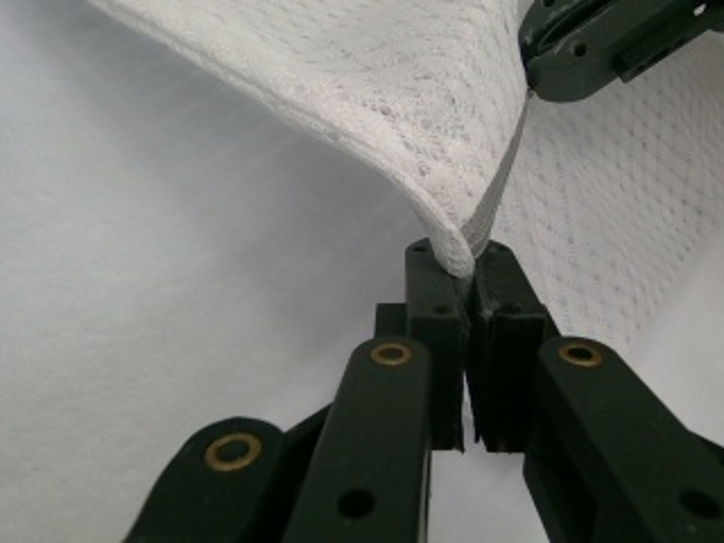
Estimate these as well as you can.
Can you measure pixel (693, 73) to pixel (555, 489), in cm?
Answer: roughly 20.1 centimetres
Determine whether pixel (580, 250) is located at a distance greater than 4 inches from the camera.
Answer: yes
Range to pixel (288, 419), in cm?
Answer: roughly 11.3 centimetres
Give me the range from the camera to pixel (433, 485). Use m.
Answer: roughly 0.118 metres
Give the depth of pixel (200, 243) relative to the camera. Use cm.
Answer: roughly 11.8 centimetres
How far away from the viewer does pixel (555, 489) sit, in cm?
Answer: roughly 6.6 centimetres
